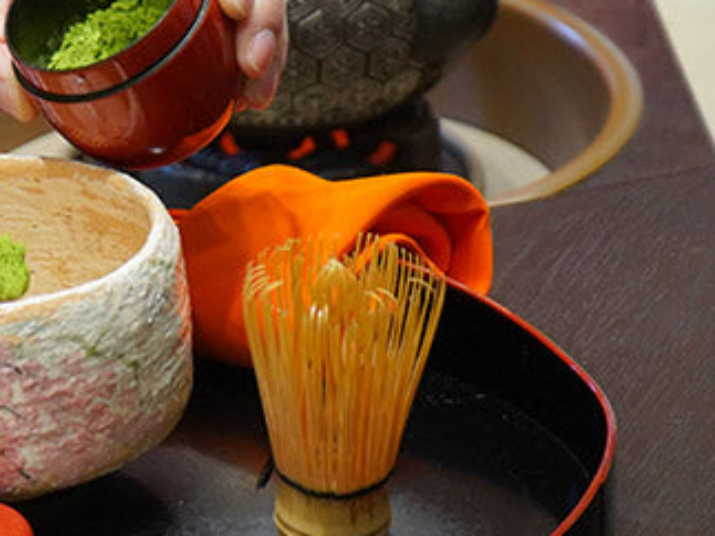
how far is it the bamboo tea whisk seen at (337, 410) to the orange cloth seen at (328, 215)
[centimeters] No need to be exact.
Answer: 12 centimeters
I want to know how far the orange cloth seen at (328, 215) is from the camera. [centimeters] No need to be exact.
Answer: 104 centimeters
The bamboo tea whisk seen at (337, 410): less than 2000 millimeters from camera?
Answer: Yep
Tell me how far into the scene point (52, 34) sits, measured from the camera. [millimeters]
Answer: 1047 millimeters
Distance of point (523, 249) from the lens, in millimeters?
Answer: 1121 millimeters
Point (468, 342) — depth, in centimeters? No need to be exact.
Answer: 102 centimeters
